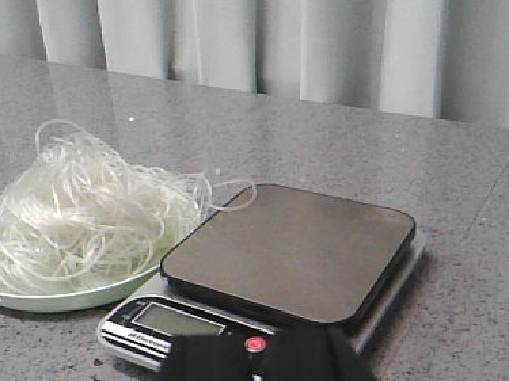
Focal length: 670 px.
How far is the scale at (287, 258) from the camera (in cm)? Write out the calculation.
Actual span ≈ 18.4 cm
Opposite edges: (146, 282), (419, 258)
Apparent span = √((419 − 146)² + (282 − 258)²) = 274 px
Distance from the camera = focal length × actual span / apparent span = 670 × 18.4 / 274 = 45.0 cm
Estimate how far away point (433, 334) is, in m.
0.414
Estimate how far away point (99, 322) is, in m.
0.439
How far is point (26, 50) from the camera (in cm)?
106.7
